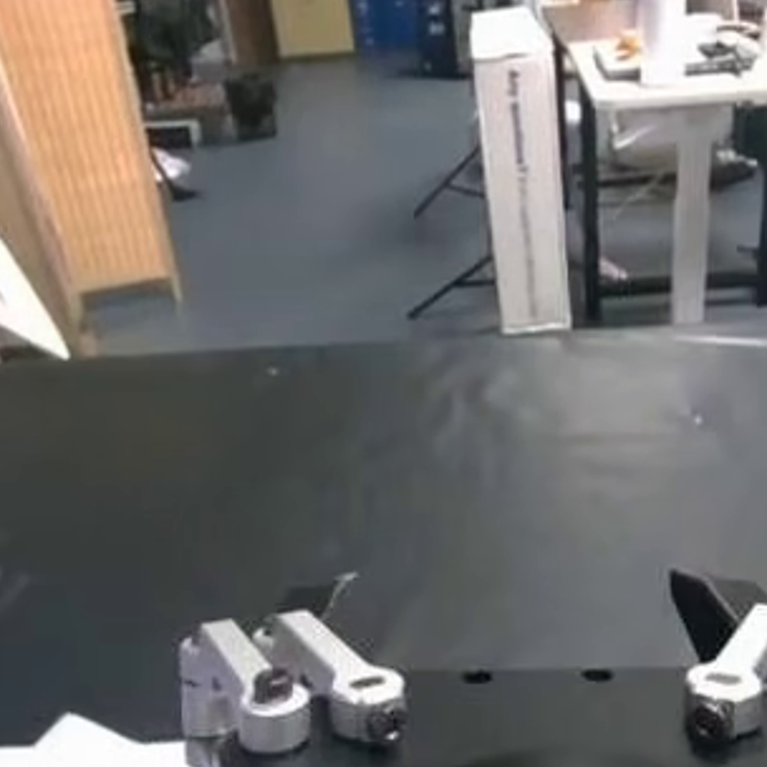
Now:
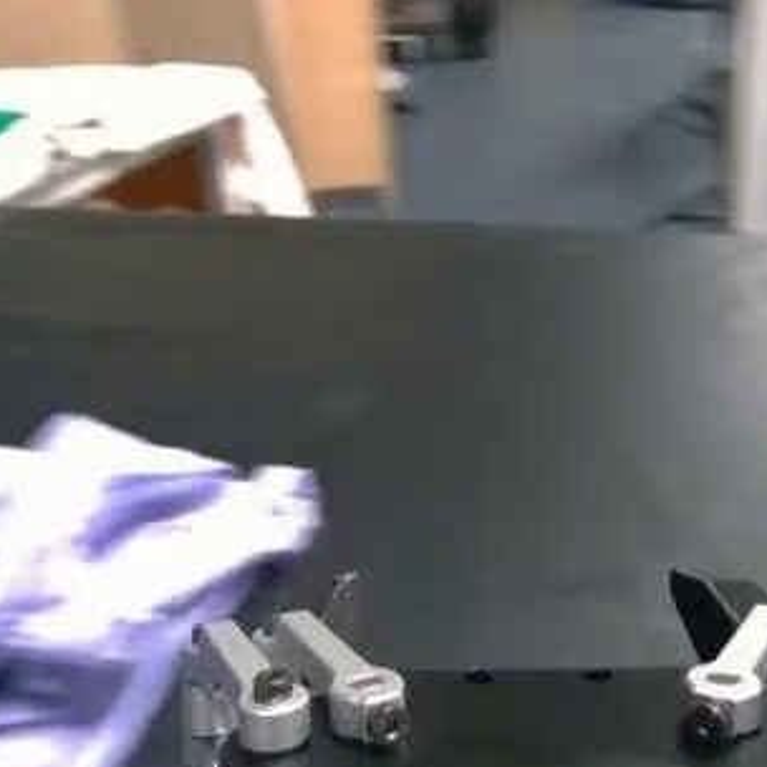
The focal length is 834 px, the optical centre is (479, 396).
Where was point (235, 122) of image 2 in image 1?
out of view
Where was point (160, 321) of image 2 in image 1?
out of view
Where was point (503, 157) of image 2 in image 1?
[292, 237]
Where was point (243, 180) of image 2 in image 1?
out of view
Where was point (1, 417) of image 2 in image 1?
out of view
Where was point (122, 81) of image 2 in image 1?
out of view
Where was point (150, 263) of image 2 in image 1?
out of view
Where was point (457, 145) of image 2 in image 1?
[245, 228]
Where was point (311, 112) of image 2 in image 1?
[78, 210]
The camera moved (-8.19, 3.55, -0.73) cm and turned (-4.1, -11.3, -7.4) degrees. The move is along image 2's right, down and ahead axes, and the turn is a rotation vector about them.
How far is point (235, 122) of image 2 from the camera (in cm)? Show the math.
Same point in image 1: out of view, so can't triangulate
Depth by eye ≈ 129.9 cm
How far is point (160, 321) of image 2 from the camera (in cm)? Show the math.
Same point in image 1: out of view, so can't triangulate
Depth by eye ≈ 55.2 cm
